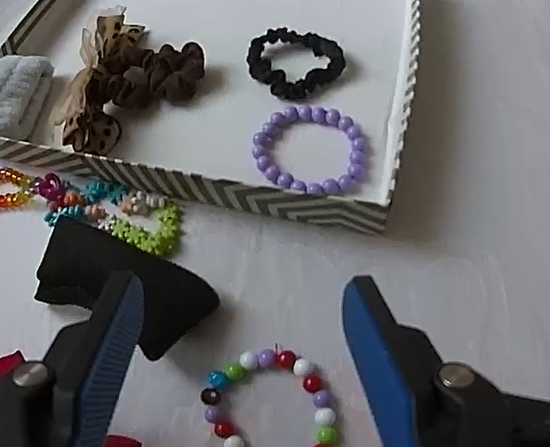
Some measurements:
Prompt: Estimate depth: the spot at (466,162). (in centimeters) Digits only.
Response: 26.3

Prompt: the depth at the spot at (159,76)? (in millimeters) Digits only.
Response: 298

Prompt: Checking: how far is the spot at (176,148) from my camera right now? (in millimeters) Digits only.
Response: 293

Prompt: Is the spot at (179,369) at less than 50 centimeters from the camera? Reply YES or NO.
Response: YES

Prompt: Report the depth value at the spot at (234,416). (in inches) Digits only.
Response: 8.6

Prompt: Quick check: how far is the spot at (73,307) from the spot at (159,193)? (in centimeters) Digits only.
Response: 8.7

